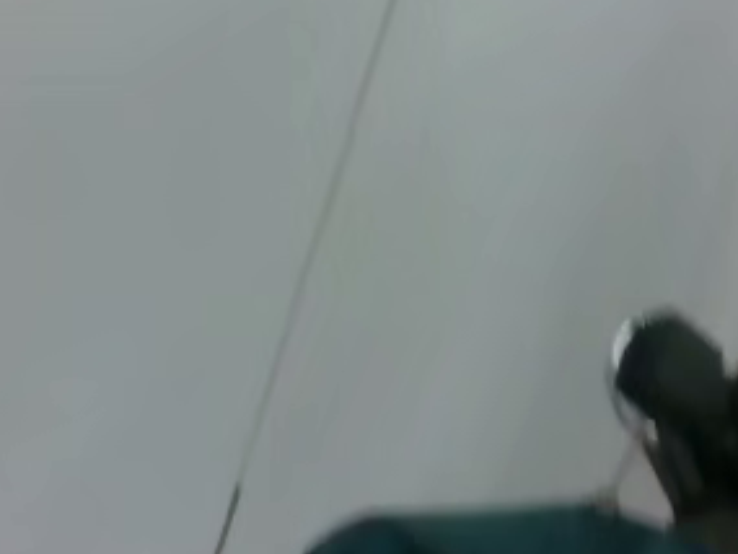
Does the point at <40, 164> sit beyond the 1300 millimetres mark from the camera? no
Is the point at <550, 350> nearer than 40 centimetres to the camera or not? no
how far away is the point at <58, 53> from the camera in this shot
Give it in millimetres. 550 millimetres
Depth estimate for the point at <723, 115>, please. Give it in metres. 1.16 metres
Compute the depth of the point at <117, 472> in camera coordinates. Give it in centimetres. 65 centimetres
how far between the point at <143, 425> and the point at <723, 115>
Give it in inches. 25 inches
